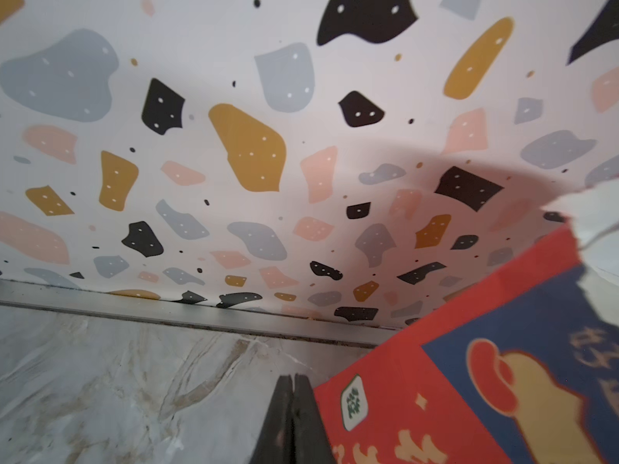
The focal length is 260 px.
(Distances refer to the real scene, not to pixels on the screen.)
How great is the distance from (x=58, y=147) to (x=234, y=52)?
13.8 cm

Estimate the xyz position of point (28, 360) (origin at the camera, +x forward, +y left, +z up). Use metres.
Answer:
(0.194, 0.228, -0.097)

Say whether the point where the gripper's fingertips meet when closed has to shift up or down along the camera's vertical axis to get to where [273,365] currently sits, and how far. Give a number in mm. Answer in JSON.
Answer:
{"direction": "down", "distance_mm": 75}

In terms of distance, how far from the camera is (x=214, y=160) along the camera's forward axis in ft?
0.611

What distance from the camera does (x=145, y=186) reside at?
197 mm

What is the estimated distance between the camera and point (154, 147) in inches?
6.92

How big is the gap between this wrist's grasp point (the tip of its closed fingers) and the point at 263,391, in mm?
177

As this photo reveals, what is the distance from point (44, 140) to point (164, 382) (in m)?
0.195

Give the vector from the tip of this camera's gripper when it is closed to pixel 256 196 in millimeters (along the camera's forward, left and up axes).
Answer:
(118, 39, 80)

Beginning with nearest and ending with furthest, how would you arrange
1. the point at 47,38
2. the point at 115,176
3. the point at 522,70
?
the point at 47,38, the point at 522,70, the point at 115,176

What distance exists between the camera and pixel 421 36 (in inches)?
5.74

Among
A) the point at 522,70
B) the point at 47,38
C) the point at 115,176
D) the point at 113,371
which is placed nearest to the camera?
the point at 47,38

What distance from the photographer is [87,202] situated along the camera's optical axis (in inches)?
7.97

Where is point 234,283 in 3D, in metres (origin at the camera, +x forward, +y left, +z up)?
(0.280, 0.083, -0.054)

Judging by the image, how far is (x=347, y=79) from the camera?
0.517 ft

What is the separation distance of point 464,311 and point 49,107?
0.825ft

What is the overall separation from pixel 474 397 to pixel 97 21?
0.767 feet

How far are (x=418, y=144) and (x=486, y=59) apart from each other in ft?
0.173

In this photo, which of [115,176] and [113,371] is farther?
[113,371]

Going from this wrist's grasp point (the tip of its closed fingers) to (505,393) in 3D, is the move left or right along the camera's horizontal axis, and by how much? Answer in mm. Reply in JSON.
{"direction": "right", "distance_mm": 74}

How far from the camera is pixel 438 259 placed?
0.917 feet

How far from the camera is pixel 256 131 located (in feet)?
0.573

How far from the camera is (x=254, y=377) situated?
246 millimetres

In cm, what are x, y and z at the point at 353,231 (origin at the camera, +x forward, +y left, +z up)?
(24.5, -4.0, 0.0)

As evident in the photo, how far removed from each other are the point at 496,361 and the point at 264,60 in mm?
172

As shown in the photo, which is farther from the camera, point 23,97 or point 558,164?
point 558,164
